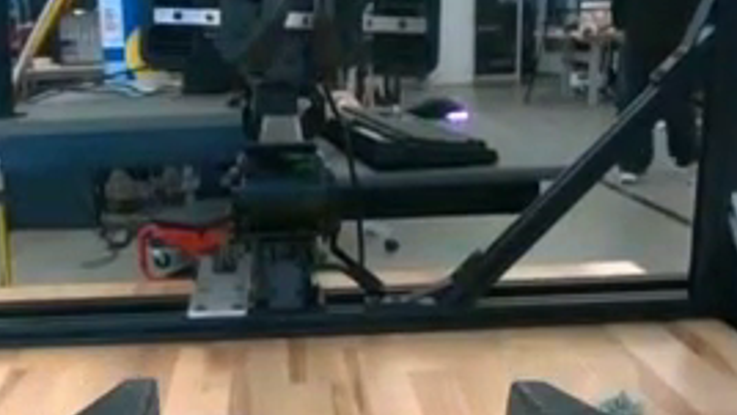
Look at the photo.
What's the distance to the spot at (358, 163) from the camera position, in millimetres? Approximately 1065 mm.
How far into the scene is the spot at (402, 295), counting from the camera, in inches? Approximately 30.2 in.
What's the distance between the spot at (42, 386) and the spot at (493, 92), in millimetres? Approximately 4080 mm.
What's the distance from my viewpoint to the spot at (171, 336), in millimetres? Approximately 682 mm.
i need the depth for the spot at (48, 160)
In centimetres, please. Approximately 98.4 cm.
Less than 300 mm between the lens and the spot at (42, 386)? No.
